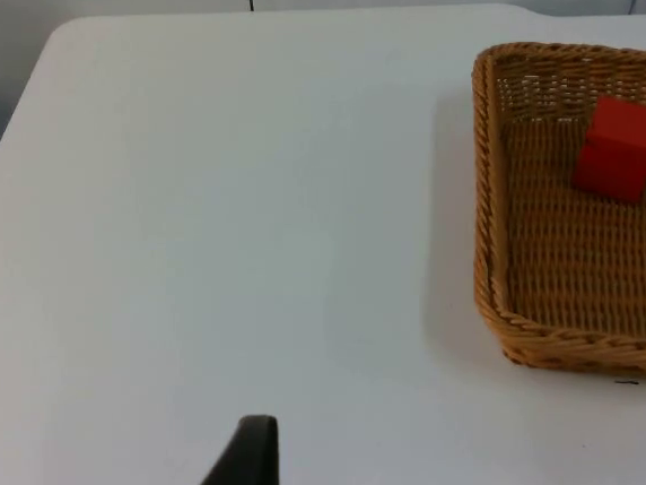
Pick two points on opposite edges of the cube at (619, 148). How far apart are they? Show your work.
Actual span: about 7.0 cm
Opposite edges: (607, 198), (631, 101)
Span in pixels = sqrt((631 - 607)^2 + (198 - 101)^2) = 100 px
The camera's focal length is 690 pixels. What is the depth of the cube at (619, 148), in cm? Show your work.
Distance from the camera = focal length * actual span / span in pixels = 690 * 7.0 / 100 = 48.3 cm
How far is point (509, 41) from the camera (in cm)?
68.1
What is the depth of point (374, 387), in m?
0.444
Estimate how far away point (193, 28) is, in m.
0.729
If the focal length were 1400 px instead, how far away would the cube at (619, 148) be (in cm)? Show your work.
Distance from the camera = focal length * actual span / span in pixels = 1400 * 7.0 / 100 = 98.0 cm
